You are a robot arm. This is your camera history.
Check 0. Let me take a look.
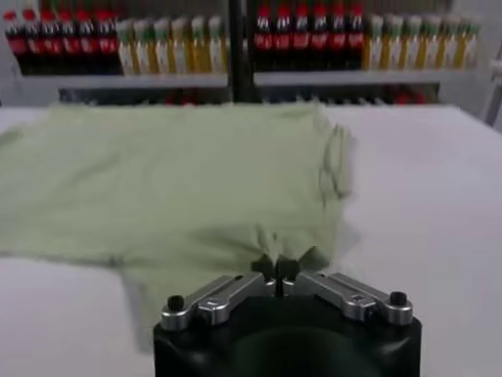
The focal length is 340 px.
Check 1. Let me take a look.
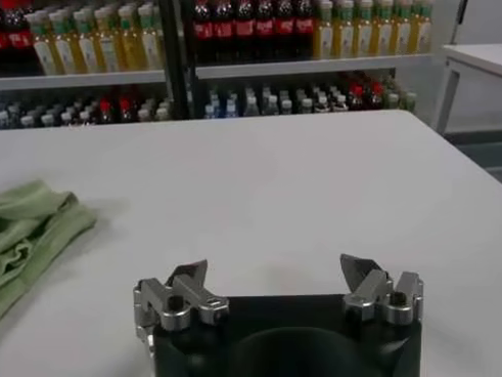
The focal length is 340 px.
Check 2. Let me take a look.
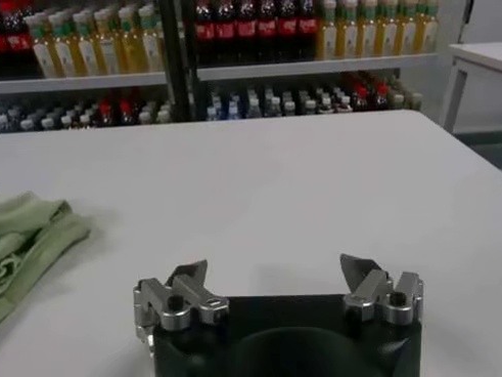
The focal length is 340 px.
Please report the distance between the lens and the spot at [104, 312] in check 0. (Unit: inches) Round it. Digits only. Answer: 10
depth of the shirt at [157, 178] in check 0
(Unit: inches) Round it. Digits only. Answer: 17
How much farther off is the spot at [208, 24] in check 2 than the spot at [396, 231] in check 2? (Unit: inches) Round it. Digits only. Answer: 33
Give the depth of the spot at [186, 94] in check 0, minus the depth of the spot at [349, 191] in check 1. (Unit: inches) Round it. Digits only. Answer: 47
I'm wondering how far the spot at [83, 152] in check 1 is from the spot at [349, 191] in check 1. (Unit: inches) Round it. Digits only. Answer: 15
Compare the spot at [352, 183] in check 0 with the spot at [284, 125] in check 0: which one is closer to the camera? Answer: spot at [352, 183] in check 0
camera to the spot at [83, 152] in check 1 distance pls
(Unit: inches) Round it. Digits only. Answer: 20
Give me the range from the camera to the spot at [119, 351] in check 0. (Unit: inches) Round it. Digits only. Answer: 9
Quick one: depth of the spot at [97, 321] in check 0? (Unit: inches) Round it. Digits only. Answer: 10
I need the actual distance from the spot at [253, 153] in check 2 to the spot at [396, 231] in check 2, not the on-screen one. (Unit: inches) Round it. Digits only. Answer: 9
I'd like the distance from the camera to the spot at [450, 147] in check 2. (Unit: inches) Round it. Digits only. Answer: 18
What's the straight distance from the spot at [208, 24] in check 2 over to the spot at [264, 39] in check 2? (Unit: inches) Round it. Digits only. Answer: 8
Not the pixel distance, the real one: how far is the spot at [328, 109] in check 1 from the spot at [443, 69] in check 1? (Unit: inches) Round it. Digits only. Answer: 22
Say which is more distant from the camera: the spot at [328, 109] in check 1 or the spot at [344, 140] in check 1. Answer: spot at [328, 109] in check 1
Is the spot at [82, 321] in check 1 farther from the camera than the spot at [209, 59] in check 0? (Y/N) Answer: N.
